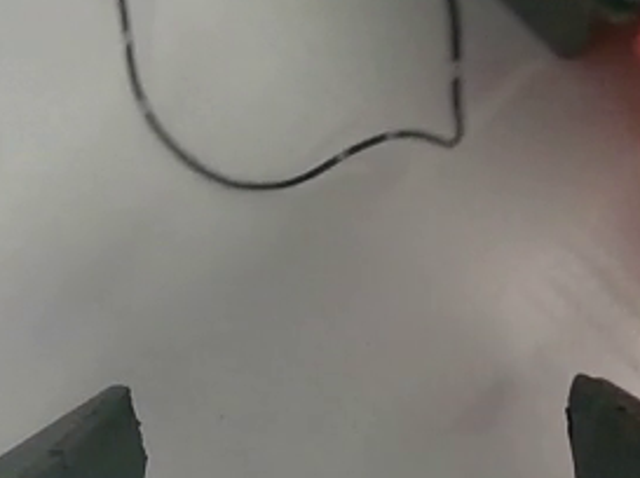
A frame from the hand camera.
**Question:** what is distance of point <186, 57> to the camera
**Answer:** About 19.0 cm.

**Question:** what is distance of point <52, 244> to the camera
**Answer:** About 19.3 cm.

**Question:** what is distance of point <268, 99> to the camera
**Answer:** About 18.7 cm.

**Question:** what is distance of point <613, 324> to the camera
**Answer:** About 17.2 cm.

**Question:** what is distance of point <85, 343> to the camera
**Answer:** About 19.0 cm.

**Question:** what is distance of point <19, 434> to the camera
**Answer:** About 19.2 cm.

